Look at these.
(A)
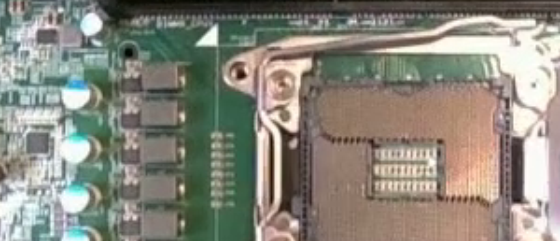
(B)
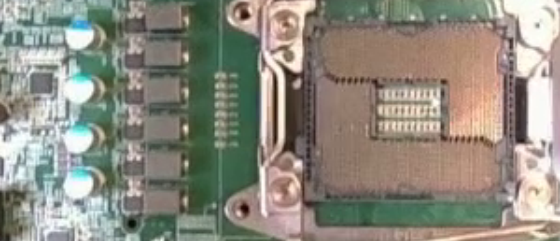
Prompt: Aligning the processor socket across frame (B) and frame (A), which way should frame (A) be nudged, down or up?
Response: up

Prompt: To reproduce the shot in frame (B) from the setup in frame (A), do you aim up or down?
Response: down

